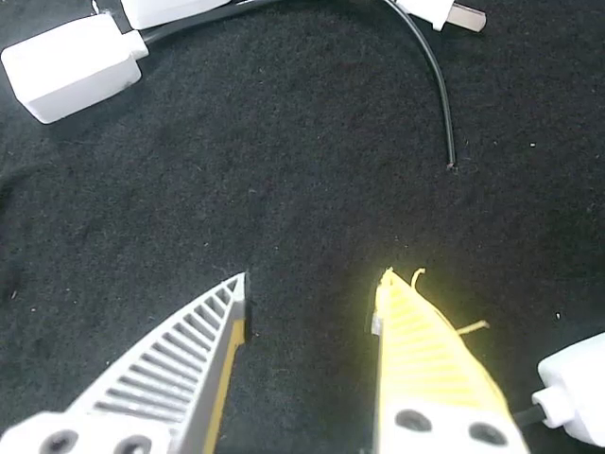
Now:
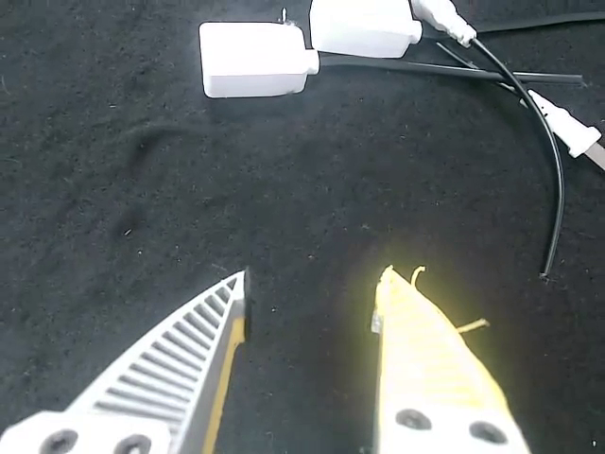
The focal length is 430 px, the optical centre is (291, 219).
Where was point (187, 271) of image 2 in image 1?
[87, 310]
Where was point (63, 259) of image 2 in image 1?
out of view
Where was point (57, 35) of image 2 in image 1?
out of view
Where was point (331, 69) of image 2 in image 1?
[161, 43]
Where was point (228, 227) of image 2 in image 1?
[113, 248]
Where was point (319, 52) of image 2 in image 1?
[141, 31]
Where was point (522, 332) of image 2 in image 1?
[447, 232]
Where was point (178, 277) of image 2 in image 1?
[79, 319]
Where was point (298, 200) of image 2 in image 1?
[175, 192]
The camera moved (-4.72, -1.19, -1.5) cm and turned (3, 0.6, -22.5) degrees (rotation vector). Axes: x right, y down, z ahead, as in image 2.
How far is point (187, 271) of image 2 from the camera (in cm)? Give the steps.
Same point in image 1: (87, 310)
Lens distortion: small
Corrected for the turn = (87, 310) rotated by (-3, -0.6, 22.5) degrees = (56, 246)
Parallax in x = 56 - 187 = -131 px
Pixels from centre = 56 - 291 = -235 px
Depth = (focal length * move right - pixels from centre * move ahead) / parallax = (430 * (-4.72) - (-235) * (-1.5)) / (-131) = (-2029.6 - 352.5) / (-131) = -2382.1 / (-131) = 18.2 cm
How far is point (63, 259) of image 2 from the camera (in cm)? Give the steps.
Same point in image 1: out of view, so can't triangulate
Estimated depth ~ 18.2 cm
